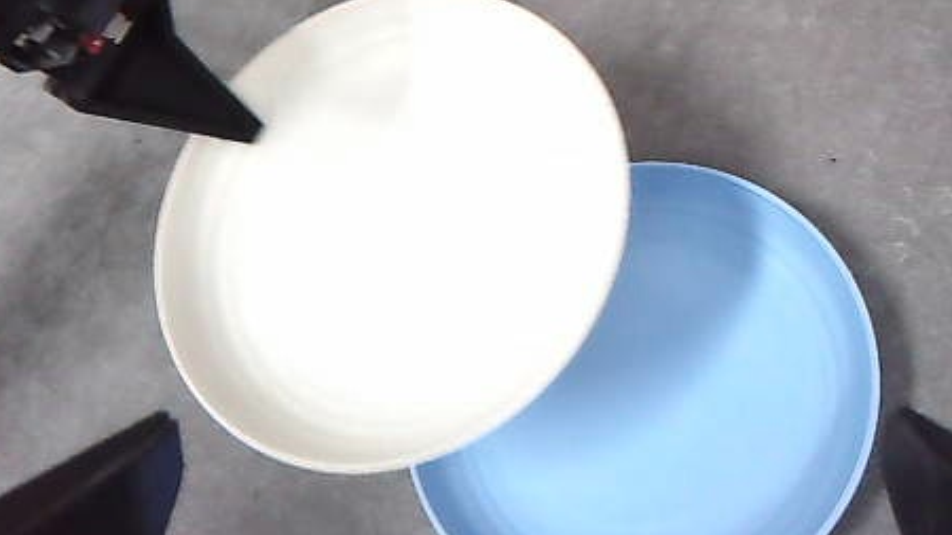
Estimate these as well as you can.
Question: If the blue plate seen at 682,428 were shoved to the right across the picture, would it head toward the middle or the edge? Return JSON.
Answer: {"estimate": "the edge"}

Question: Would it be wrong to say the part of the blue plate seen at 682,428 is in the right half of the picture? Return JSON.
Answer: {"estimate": "no"}

